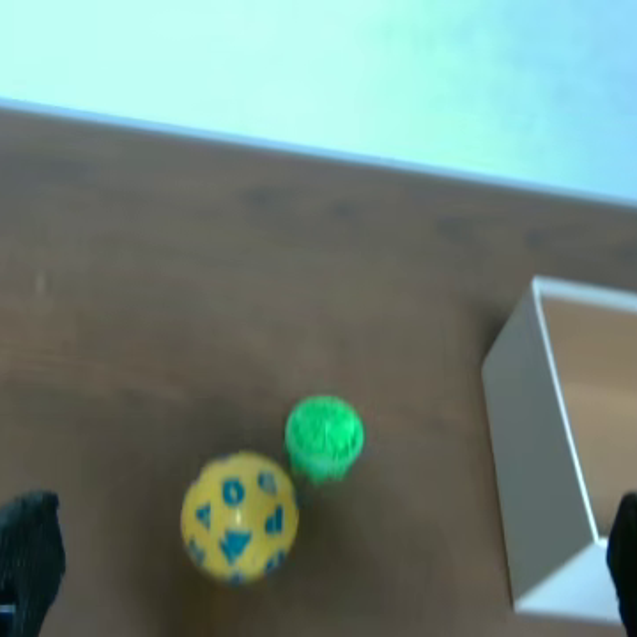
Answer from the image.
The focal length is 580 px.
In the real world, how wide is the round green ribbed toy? It measures about 49 millimetres.
